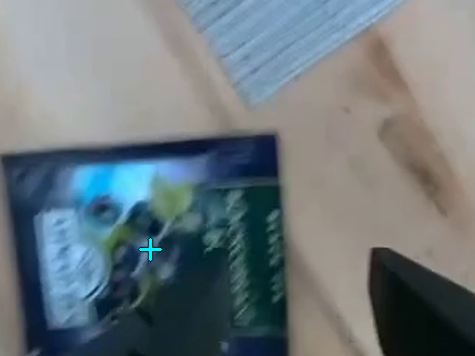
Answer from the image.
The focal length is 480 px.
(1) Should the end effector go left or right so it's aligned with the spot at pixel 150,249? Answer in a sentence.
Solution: Compared with the jaws, the spot at pixel 150,249 is off to the left.
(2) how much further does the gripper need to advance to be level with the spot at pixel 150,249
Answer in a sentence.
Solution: Ignoring sideways offset, the spot at pixel 150,249 is ahead of the fingertips along the tool axis by 0.9 inches.
